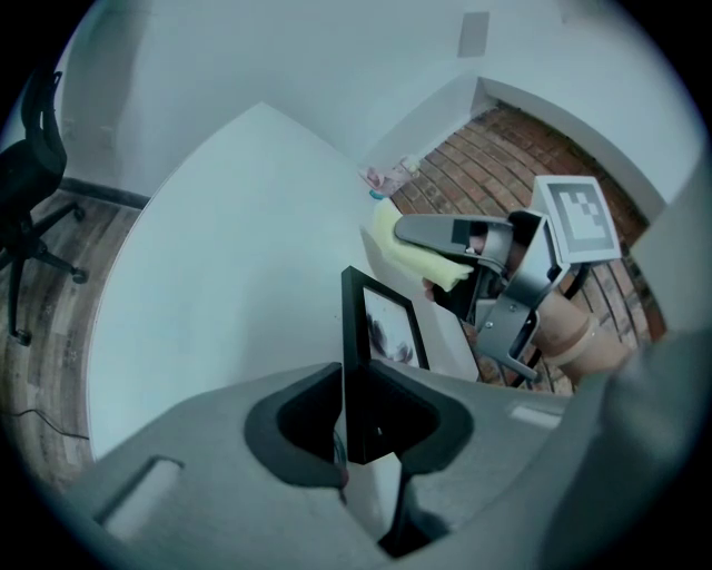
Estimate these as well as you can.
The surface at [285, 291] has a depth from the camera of 0.109 metres.
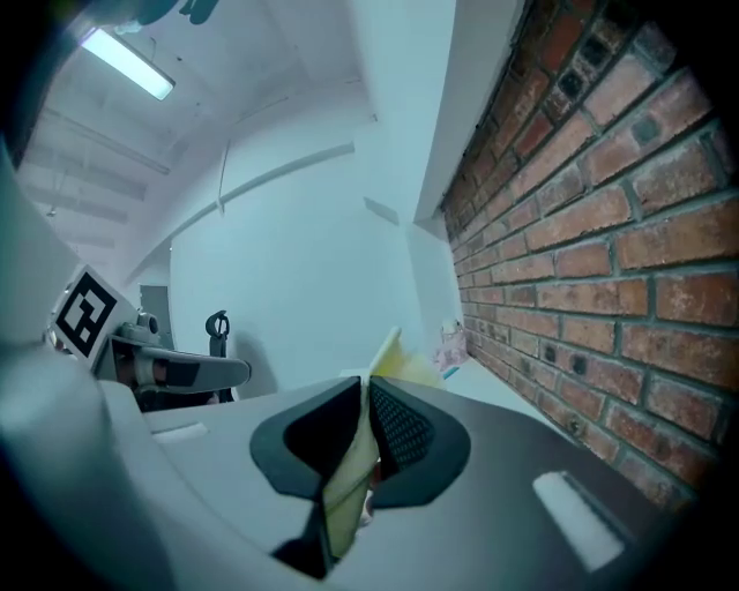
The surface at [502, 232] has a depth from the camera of 0.372 metres.
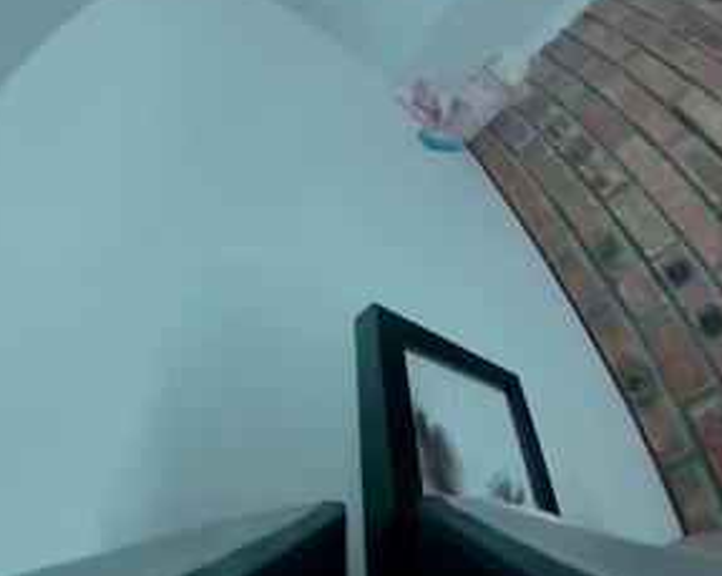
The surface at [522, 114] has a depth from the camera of 0.648 metres.
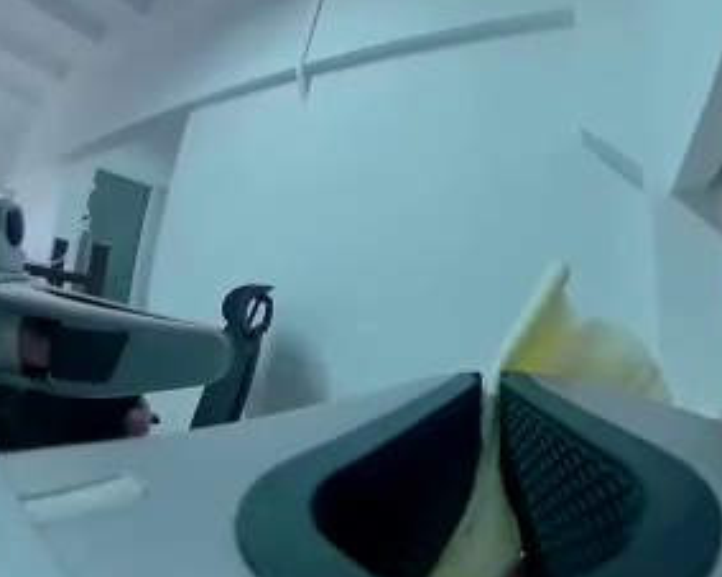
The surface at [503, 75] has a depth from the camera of 1.120 metres.
